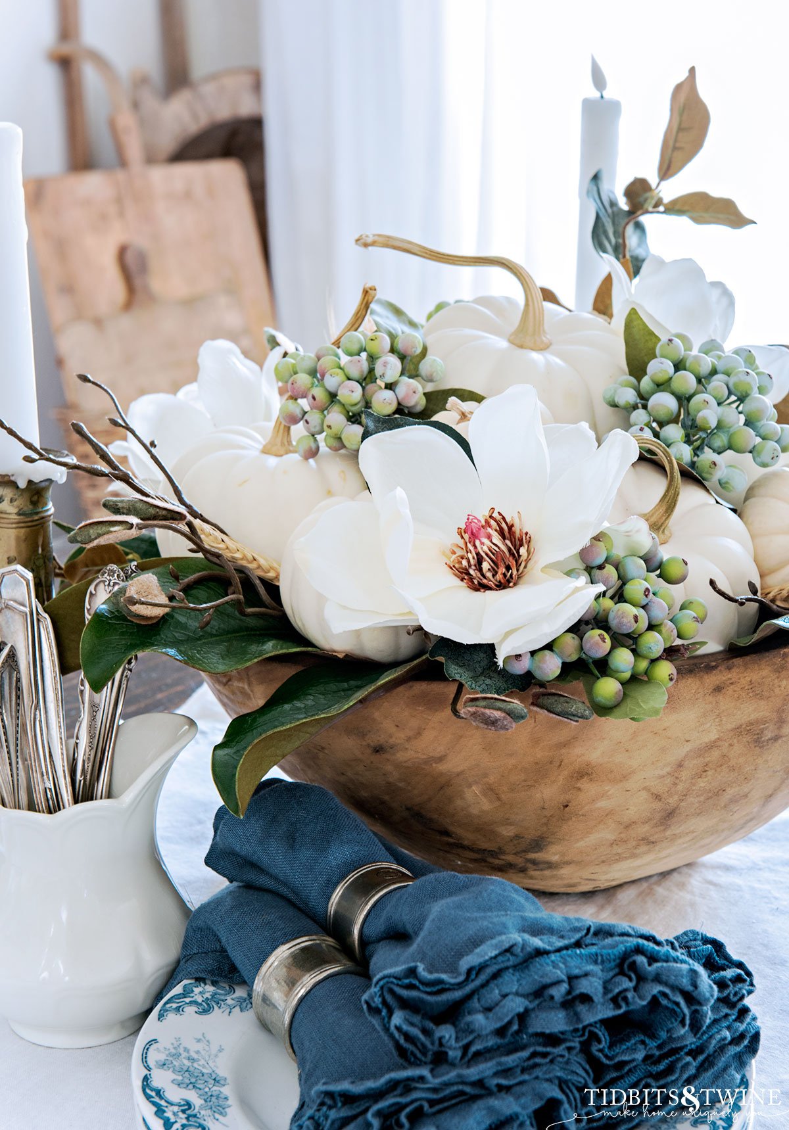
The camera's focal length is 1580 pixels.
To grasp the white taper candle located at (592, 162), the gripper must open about 2.0 centimetres.
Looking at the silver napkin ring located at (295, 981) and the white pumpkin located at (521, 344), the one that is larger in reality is the white pumpkin.
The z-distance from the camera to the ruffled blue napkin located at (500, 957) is 56.5 centimetres.
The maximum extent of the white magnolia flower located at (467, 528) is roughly 15.1 centimetres.
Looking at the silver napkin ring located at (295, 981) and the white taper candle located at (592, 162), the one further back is the white taper candle.
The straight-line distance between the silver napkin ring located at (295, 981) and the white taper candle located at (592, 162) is 54.2 centimetres.
